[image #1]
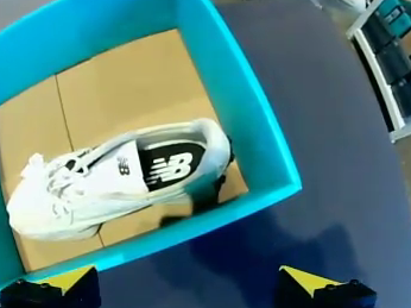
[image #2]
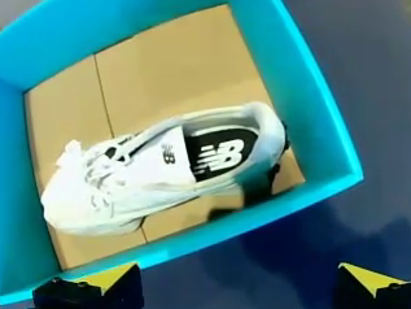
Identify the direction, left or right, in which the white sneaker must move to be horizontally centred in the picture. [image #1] right
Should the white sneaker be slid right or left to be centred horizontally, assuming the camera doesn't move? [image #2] right
